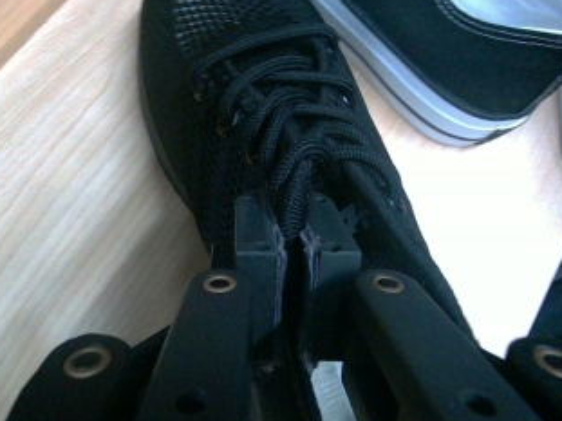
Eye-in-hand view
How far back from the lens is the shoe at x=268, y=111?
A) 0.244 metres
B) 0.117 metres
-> B
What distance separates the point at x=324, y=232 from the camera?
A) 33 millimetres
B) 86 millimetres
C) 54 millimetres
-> B
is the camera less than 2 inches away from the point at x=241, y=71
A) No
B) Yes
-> A
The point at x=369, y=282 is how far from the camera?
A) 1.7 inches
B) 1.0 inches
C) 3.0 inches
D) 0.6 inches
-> C
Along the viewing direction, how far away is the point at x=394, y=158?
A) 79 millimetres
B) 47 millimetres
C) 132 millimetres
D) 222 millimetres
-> D
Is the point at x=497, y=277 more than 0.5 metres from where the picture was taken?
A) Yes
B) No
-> B
